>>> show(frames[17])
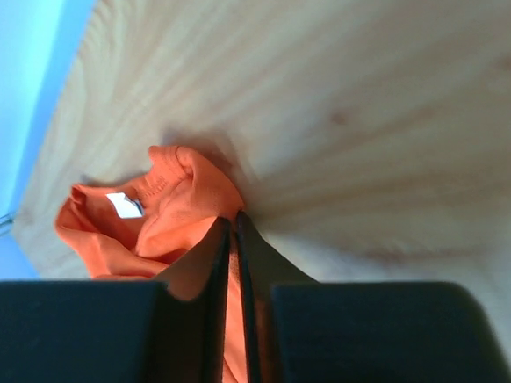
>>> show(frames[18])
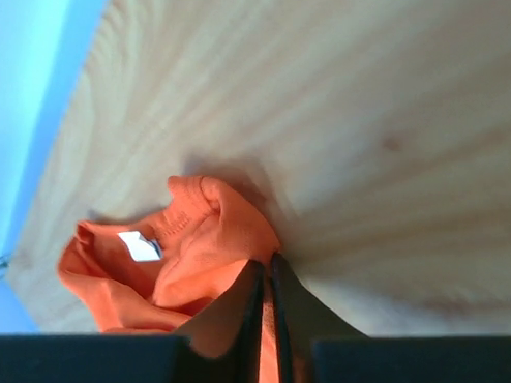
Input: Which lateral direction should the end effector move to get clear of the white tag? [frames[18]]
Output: Right
